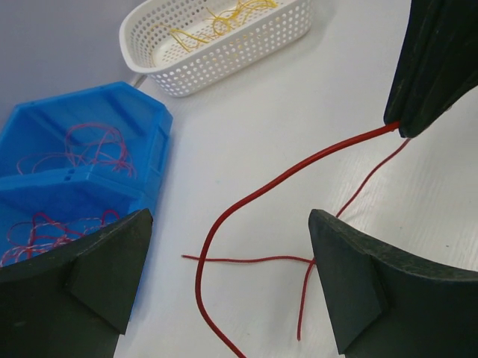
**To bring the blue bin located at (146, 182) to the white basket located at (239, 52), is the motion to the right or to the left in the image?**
Right.

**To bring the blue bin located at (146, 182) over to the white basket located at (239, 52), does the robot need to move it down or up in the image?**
Up.

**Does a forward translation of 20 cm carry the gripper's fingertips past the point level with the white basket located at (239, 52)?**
No.

